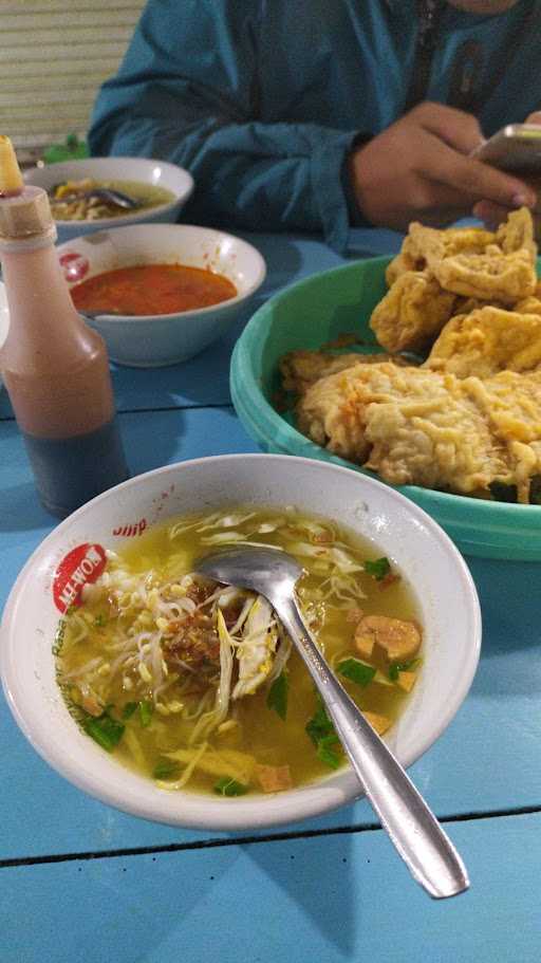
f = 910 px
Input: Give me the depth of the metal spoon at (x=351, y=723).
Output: 323 mm.
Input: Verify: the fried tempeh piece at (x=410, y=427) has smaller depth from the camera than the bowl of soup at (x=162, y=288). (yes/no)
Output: Yes.
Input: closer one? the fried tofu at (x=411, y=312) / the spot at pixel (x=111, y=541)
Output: The spot at pixel (x=111, y=541).
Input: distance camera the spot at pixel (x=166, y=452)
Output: 543 mm.
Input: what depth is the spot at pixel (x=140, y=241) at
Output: 691 mm.
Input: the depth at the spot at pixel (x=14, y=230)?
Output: 398 mm.
